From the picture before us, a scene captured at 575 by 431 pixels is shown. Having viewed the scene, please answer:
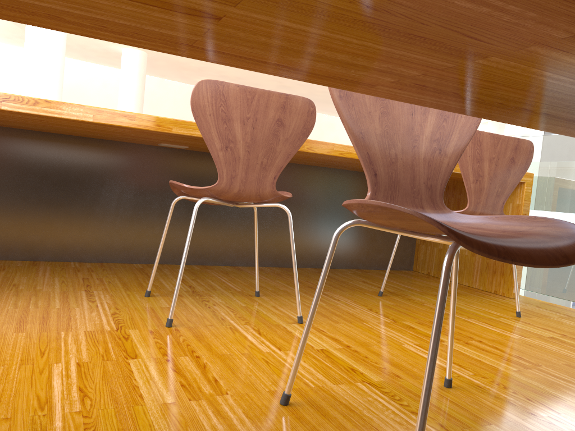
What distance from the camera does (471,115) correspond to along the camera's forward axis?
81 cm

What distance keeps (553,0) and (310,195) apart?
2336 millimetres

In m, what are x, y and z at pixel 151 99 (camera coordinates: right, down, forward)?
(-2.84, -2.43, 10.39)

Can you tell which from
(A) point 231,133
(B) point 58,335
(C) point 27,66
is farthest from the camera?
(C) point 27,66

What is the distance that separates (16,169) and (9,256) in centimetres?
37

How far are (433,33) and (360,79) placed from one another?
0.20 meters

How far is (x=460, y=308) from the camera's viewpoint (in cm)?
202

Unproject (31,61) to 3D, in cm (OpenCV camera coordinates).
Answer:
(-287, -173, 558)

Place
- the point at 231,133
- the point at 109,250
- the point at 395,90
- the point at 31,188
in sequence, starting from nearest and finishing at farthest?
the point at 395,90 → the point at 231,133 → the point at 31,188 → the point at 109,250

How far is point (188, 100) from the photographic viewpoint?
10719 mm

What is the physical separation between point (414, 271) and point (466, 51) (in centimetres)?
264

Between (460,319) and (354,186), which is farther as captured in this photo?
(354,186)

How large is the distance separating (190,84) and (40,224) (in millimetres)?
9045

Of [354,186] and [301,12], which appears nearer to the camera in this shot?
[301,12]

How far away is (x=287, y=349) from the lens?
1278 mm

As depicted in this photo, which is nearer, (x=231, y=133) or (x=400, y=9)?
(x=400, y=9)

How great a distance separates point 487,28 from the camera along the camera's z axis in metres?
0.42

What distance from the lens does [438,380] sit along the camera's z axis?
116 centimetres

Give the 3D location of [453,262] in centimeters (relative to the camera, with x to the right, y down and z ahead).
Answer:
(36, 10, 106)

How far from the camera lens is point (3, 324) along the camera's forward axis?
126 centimetres

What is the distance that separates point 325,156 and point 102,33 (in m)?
1.48

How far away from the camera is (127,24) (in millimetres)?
505

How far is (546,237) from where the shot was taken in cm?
80
